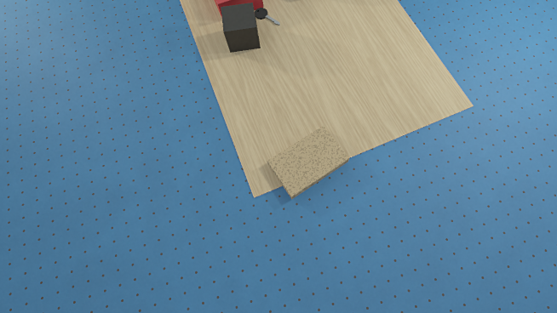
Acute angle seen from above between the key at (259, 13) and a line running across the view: 30°
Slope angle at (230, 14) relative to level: 0°
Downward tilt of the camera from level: 70°
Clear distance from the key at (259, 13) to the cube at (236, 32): 1.2 cm
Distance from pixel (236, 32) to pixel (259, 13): 8.9 cm
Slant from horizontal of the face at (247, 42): 90°
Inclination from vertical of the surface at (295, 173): 90°
